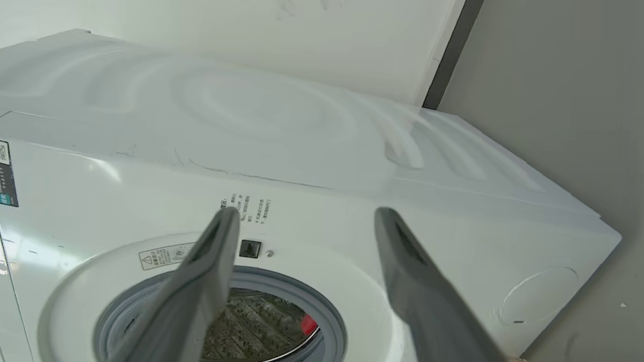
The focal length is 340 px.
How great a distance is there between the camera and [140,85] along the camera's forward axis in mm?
464

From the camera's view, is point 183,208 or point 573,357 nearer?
point 183,208

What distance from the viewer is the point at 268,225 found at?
13.71 inches

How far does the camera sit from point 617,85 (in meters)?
0.522

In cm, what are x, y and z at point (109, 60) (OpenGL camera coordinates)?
(-33.1, 19.0, -52.5)

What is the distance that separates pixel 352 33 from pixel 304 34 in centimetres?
11.9

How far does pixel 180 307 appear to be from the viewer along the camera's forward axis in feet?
0.253

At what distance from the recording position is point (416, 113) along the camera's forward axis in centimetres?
81.6

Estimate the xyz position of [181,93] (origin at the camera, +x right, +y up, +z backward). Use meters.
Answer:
(-0.197, 0.124, -0.481)

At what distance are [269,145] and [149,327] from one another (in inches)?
13.35

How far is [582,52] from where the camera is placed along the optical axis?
0.589 metres

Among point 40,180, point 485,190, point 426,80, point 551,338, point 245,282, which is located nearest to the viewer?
point 40,180

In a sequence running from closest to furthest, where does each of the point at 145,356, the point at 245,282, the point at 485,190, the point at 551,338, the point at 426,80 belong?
the point at 145,356 < the point at 245,282 < the point at 485,190 < the point at 551,338 < the point at 426,80

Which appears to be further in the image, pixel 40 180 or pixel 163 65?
pixel 163 65

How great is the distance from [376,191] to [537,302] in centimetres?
31.8

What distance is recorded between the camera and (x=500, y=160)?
0.638 metres

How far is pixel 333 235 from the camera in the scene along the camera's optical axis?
36.8 centimetres

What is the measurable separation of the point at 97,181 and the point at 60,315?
218 millimetres

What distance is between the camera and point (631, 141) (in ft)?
1.607

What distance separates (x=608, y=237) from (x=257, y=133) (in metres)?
0.468

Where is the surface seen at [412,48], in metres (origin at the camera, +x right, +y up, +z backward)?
(0.229, 0.336, -0.906)

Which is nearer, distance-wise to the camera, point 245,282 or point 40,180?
point 40,180

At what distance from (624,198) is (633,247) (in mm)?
69
